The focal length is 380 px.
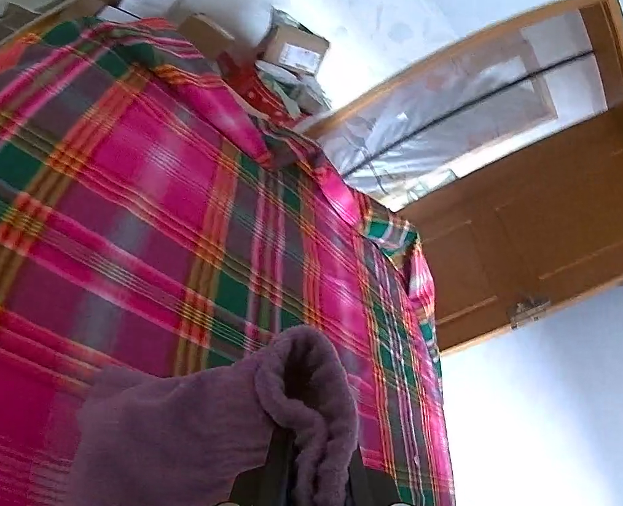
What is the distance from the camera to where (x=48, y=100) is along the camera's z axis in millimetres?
237

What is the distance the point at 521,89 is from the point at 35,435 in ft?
7.130

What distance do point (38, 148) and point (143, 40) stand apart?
20.9 centimetres

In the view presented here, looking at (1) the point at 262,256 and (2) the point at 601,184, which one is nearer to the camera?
(1) the point at 262,256

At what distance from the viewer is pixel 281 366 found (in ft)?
0.379

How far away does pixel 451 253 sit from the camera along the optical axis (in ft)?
5.599

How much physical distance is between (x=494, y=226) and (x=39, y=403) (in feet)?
5.894

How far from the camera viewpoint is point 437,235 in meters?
1.848

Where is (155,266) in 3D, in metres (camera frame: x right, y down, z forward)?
(-0.113, 0.006, 0.260)

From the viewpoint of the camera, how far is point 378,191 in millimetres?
2150

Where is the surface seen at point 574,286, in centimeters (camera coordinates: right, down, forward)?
(98.1, 6.8, 116.9)

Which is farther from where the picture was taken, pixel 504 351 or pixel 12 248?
pixel 504 351

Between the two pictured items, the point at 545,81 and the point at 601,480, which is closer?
the point at 601,480

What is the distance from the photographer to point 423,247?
6.122 ft

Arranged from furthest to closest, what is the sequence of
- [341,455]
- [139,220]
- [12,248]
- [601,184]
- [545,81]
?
1. [545,81]
2. [601,184]
3. [139,220]
4. [12,248]
5. [341,455]

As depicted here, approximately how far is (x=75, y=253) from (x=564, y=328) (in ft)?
5.605

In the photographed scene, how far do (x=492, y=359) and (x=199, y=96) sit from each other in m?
1.578

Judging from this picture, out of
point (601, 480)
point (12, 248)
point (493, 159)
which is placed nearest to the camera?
point (12, 248)

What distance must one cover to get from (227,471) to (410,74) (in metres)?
1.537

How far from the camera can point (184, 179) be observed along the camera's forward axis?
33.3 centimetres

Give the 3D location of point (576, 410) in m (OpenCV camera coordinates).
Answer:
(1.076, 0.563, 1.142)

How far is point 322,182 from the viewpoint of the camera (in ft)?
1.791

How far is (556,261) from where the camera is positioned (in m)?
1.286
